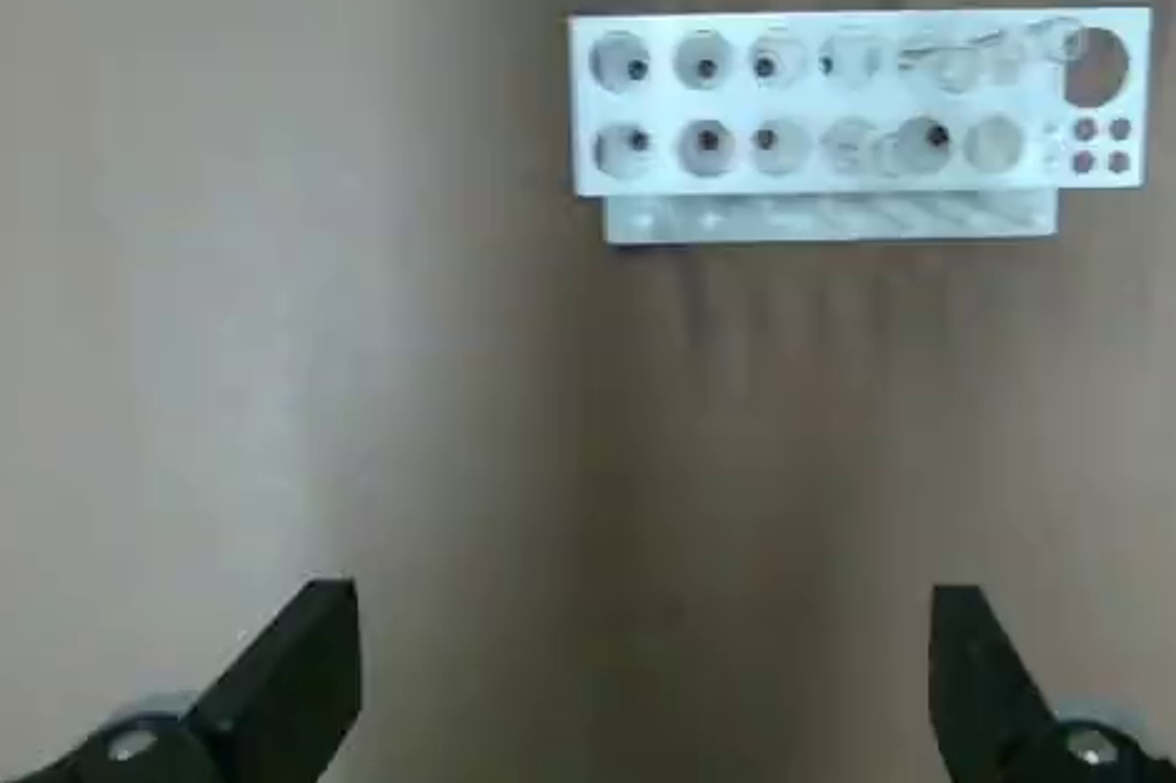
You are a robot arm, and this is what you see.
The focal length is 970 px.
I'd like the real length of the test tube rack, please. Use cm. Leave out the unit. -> 22.4
